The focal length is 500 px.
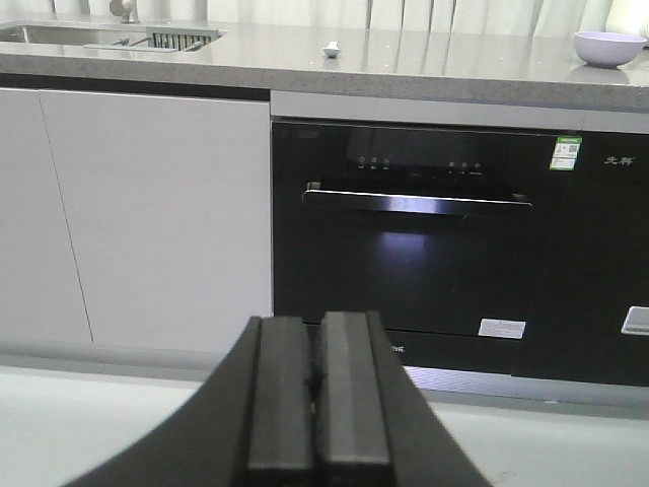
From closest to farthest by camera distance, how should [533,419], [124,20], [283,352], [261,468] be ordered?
[261,468], [283,352], [533,419], [124,20]

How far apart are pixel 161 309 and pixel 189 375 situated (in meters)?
0.229

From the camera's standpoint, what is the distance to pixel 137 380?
1337 millimetres

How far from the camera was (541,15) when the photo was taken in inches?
56.09

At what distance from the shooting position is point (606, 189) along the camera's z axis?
98.9 cm

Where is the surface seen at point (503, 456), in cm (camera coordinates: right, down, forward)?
(44.0, 53.7, 115.6)

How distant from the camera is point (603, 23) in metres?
1.413

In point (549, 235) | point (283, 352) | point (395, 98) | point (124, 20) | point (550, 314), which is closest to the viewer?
point (283, 352)

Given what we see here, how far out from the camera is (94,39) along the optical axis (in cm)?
139.3

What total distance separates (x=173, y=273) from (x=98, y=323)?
0.870ft

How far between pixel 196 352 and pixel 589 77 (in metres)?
1.072

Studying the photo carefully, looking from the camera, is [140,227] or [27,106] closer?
[27,106]

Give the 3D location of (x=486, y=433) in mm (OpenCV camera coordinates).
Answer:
(420, 509, 1211)

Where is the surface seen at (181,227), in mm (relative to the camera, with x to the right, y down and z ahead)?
(-288, 12, 1105)

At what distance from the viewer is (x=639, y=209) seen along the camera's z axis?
3.294 ft

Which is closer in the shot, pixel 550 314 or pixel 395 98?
pixel 395 98

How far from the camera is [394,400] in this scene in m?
0.084

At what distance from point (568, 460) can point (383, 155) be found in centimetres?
82.0

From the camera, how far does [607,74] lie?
97.1 centimetres

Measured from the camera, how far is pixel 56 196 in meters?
1.094

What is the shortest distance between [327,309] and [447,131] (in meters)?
0.489

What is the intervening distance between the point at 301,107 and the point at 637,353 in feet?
3.150

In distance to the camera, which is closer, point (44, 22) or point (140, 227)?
point (140, 227)
